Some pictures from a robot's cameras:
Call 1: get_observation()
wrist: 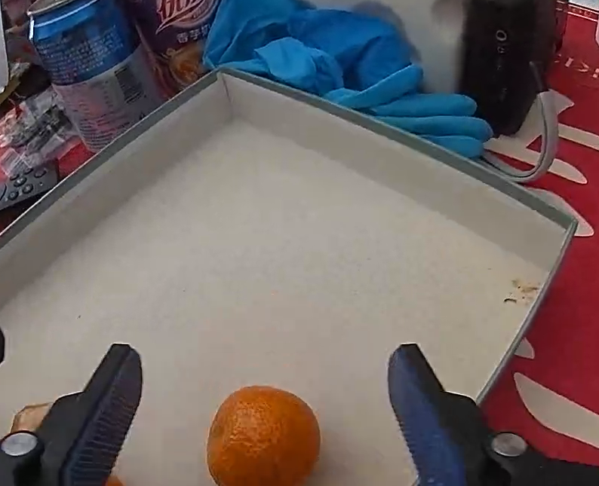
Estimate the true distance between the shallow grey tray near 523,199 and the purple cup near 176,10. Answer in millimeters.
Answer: around 217 mm
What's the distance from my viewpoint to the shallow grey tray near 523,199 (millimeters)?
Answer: around 163 mm
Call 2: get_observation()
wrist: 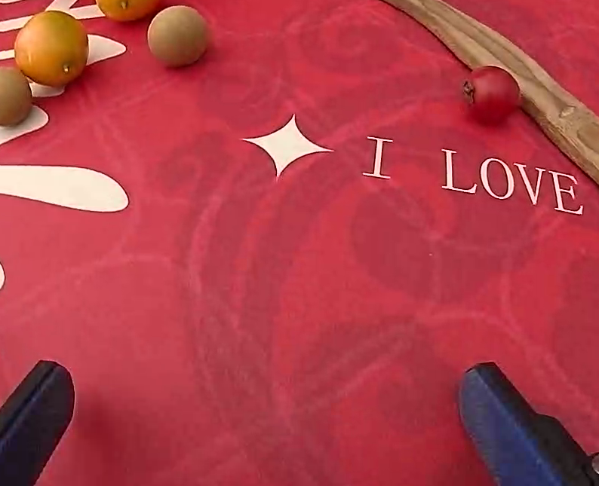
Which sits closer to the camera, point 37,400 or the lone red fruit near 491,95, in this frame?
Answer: point 37,400
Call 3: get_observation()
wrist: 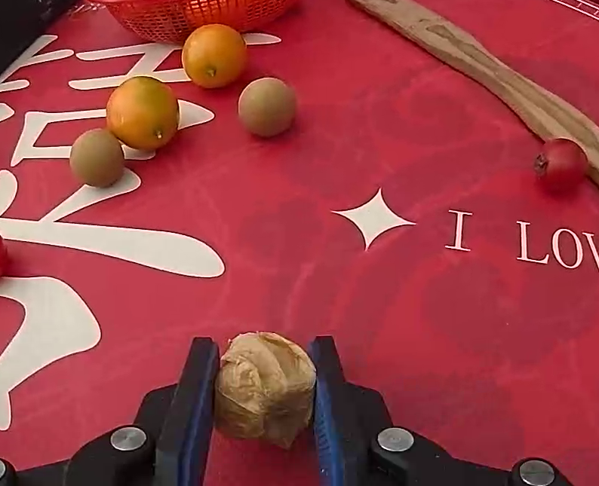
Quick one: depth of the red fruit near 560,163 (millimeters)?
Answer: around 155 mm
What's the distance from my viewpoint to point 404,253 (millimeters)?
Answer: around 157 mm
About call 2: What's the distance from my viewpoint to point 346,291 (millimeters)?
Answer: around 129 mm
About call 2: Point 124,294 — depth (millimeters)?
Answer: around 128 mm
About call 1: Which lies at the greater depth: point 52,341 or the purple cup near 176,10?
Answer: the purple cup near 176,10
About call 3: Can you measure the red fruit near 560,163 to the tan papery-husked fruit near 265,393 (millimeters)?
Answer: around 136 mm
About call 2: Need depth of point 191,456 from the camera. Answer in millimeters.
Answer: around 105 mm
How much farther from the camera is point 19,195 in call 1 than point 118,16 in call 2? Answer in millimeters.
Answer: 69 mm
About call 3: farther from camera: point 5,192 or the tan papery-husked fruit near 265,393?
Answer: point 5,192
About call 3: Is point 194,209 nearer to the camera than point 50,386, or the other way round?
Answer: point 50,386
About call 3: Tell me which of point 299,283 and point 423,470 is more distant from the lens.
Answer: point 299,283
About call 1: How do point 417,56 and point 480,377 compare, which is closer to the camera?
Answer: point 480,377
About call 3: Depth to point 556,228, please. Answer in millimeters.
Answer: around 156 mm
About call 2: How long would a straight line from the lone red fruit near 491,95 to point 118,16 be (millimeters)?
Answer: around 166 mm
